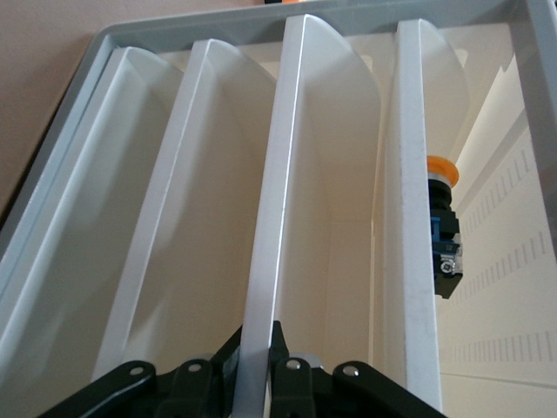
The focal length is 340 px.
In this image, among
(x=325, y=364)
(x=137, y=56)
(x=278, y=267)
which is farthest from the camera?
(x=325, y=364)

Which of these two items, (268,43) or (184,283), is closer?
(184,283)

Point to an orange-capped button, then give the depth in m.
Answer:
(441, 229), 0.178 m

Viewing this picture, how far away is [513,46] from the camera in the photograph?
194mm

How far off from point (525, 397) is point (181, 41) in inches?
12.08

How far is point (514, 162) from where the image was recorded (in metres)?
0.207

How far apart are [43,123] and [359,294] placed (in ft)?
1.106

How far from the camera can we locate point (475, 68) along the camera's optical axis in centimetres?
22.6

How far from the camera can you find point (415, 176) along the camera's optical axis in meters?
0.153

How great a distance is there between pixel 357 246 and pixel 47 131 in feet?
1.082

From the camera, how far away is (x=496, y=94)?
22.9 cm

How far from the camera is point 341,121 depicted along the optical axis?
268 mm

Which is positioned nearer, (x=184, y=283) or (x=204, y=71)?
(x=184, y=283)

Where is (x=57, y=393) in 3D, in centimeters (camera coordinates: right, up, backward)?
(-12.8, -10.3, -19.1)

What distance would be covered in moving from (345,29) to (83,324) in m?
0.248

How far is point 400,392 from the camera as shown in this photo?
0.100 metres

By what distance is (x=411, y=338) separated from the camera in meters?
0.127

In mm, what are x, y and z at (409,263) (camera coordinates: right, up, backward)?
(53, -21, -138)
